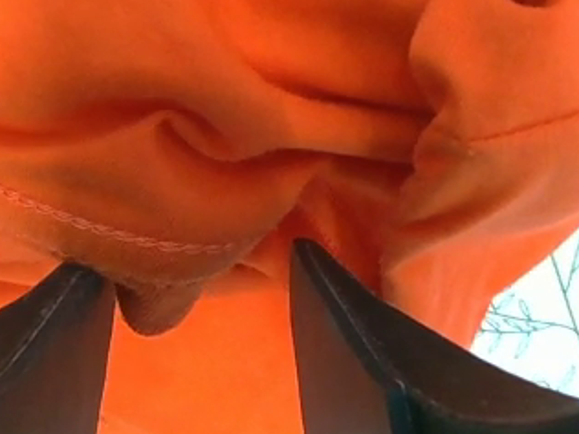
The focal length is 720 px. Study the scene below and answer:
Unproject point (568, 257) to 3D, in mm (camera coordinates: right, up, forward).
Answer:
(81, -11, 223)

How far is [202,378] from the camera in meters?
0.220

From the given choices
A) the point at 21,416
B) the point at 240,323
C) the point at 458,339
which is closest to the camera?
the point at 21,416

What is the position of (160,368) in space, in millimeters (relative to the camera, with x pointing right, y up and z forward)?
(-39, -45, 215)

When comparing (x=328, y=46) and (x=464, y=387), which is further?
(x=328, y=46)

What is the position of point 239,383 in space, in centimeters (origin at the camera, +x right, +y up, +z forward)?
(-1.6, -5.0, 22.3)

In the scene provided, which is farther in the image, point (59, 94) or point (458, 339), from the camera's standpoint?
point (458, 339)

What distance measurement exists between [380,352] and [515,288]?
0.147 metres

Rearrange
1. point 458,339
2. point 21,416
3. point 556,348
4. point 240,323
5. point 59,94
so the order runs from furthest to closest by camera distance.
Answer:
point 556,348 > point 240,323 > point 458,339 > point 59,94 > point 21,416

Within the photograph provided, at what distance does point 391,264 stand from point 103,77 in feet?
0.184

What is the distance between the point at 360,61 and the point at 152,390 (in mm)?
137

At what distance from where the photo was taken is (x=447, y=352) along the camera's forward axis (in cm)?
9.1

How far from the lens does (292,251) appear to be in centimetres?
15.7

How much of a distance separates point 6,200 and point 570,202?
0.091m

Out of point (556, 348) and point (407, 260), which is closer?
point (407, 260)

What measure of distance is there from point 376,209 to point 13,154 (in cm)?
6.4

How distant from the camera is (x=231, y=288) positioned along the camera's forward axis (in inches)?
7.94

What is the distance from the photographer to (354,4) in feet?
0.382

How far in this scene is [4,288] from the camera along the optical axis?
0.567ft

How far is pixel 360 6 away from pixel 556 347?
0.517ft

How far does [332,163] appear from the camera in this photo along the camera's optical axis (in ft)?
0.424

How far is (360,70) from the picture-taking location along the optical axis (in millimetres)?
119

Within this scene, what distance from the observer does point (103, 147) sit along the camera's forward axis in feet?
0.365
